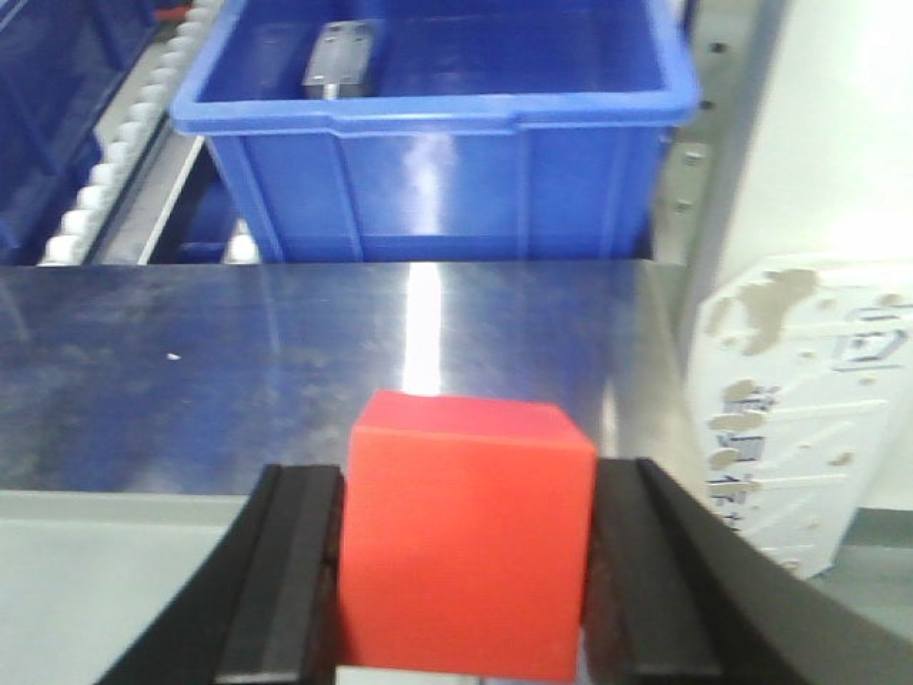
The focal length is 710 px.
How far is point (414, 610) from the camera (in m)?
0.08
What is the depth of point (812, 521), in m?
1.14
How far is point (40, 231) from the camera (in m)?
0.69
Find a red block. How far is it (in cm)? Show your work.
Pixel: (471, 491)
Edge pixels: (342, 525), (587, 545)
Apparent span = √((587 − 342)² + (545 − 525)²) = 246 px
True span ≈ 3.2 cm
Depth = focal length × true span / apparent span = 710 × 3.2 / 246 = 9.2 cm
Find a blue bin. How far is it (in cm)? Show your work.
Pixel: (505, 136)
Edge pixels: (181, 130), (662, 130)
Apparent span = 662 − 181 = 481 px
True span ≈ 32.8 cm
Depth = focal length × true span / apparent span = 710 × 32.8 / 481 = 48.4 cm
